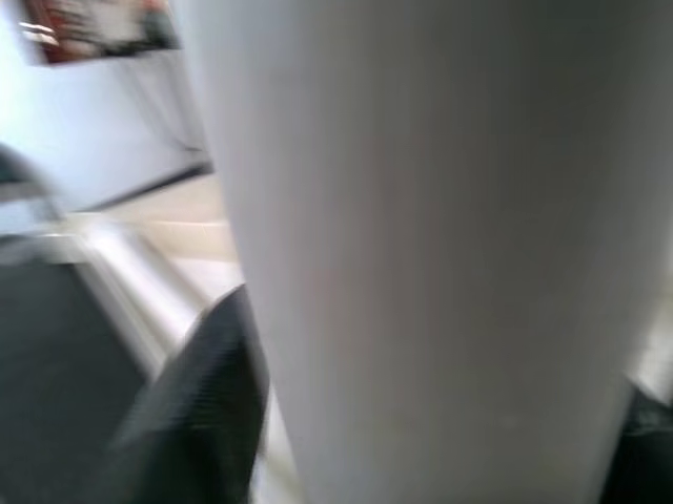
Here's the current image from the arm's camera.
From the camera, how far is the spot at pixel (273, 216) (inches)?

around 2.2 inches

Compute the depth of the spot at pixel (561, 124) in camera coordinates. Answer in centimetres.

around 4.4 centimetres

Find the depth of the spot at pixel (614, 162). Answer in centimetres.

around 4.7 centimetres

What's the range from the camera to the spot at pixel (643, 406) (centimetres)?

around 6.1 centimetres

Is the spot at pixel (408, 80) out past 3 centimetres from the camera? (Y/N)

Y

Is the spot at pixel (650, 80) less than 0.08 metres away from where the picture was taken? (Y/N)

Y

